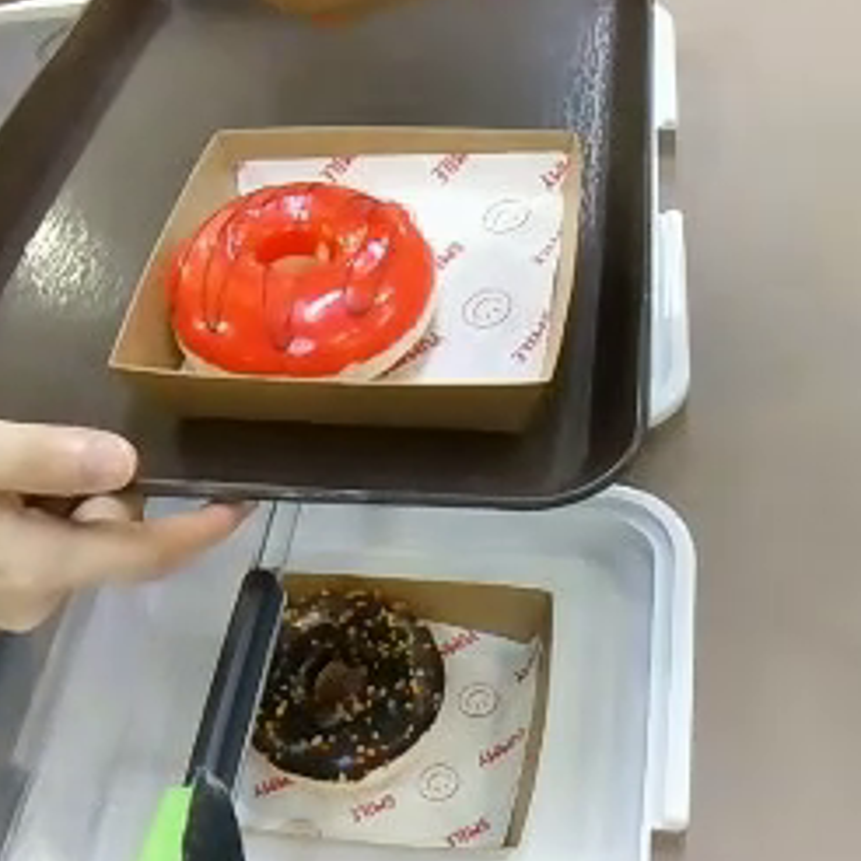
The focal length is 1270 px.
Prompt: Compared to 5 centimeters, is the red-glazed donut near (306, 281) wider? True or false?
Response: True

